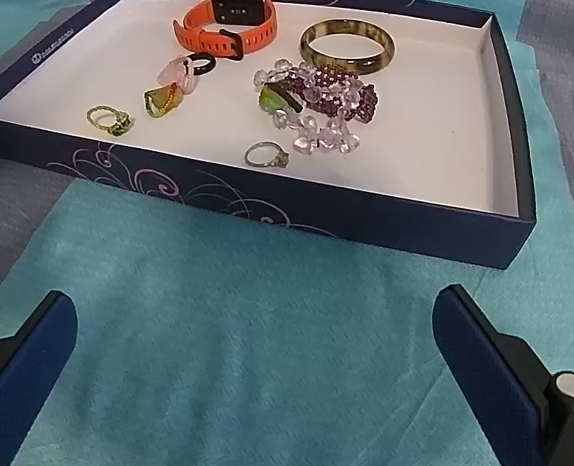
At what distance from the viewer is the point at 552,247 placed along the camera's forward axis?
174mm

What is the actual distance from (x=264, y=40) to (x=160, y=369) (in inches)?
8.49

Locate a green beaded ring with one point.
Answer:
[109, 119]

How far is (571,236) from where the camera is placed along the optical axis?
176mm

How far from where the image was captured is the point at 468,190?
194 millimetres

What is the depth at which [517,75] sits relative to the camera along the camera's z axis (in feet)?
0.826

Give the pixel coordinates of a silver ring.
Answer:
(267, 154)

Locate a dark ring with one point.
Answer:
(202, 70)

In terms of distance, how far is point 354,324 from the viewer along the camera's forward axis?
0.158 meters

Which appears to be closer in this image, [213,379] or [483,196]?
[213,379]

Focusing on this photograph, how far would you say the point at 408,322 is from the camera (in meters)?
0.158

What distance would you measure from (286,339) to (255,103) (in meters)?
0.138

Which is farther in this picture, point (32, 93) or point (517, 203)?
point (32, 93)

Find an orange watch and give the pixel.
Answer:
(228, 25)

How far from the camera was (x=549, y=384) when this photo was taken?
71 millimetres

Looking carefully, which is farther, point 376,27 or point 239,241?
point 376,27

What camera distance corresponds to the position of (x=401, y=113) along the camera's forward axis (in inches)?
9.03

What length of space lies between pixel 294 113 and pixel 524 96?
14.8 cm

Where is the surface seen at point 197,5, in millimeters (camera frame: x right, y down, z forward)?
(-64, -164, 284)

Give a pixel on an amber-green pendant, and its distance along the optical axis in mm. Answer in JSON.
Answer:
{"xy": [163, 101], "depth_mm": 231}

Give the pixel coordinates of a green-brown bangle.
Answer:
(347, 47)

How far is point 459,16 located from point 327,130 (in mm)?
139

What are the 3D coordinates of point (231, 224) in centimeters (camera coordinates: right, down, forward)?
(-2.4, -0.4, 18.9)
